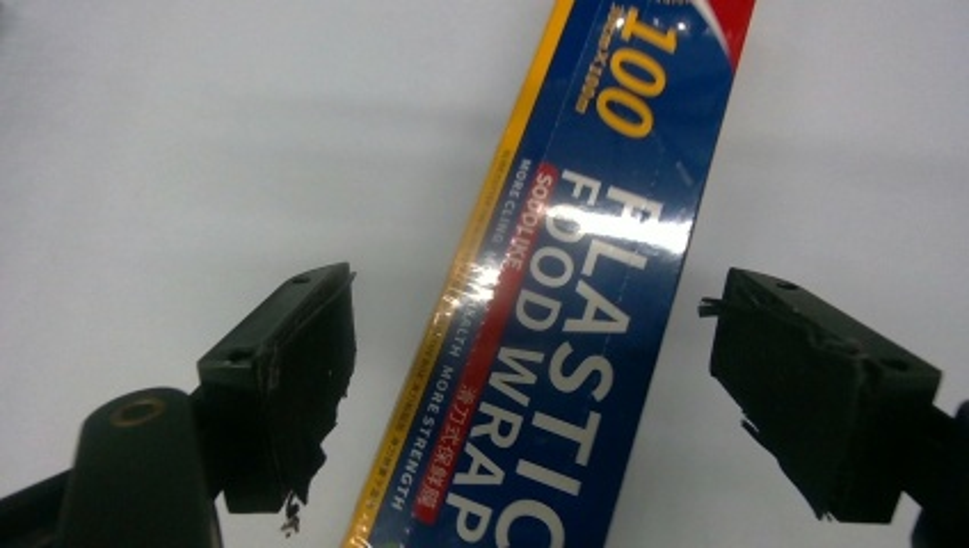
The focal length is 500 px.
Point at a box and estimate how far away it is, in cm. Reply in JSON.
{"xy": [572, 343], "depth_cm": 11.3}
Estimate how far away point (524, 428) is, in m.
0.108
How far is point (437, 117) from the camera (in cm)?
18.8
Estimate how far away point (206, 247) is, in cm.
17.7
